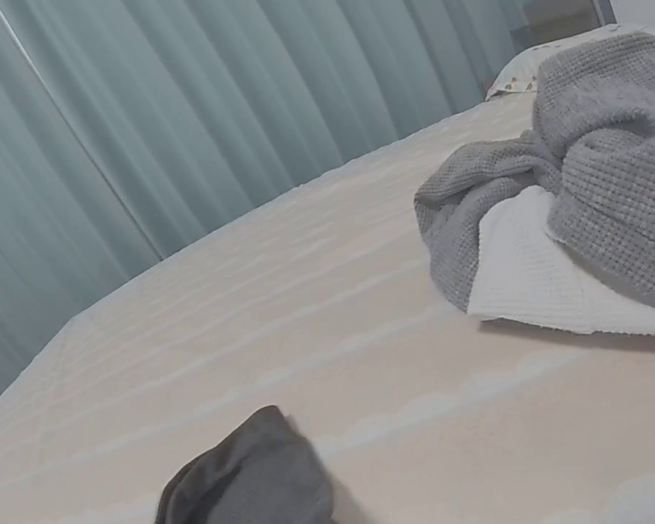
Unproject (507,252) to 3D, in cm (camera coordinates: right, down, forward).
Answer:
(9.2, -0.8, 18.9)

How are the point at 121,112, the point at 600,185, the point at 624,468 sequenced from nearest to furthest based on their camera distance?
the point at 624,468 < the point at 600,185 < the point at 121,112

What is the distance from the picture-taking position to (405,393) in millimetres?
174

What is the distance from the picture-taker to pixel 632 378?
0.420 ft

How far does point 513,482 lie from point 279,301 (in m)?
0.27

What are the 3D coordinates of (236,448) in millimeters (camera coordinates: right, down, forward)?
(-44, 88, 162)

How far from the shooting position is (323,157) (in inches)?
53.47

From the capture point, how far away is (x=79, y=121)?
1.23 m

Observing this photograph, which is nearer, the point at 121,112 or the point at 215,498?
the point at 215,498

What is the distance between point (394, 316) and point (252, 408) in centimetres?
10.8

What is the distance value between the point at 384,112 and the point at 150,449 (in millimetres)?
1321

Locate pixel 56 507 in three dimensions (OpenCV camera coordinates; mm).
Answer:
(-211, 176, 201)

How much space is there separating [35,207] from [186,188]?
26.02 inches

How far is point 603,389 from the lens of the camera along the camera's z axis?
0.13m

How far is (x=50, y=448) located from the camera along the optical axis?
304mm

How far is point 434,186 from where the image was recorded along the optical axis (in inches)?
11.22

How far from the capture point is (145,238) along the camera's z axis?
140.3 centimetres

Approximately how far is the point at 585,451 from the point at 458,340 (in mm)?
91

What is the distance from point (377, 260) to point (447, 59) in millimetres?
1246

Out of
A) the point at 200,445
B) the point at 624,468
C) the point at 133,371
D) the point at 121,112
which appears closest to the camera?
the point at 624,468

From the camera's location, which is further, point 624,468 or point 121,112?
point 121,112

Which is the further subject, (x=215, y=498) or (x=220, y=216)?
(x=220, y=216)

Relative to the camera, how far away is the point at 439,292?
0.25m
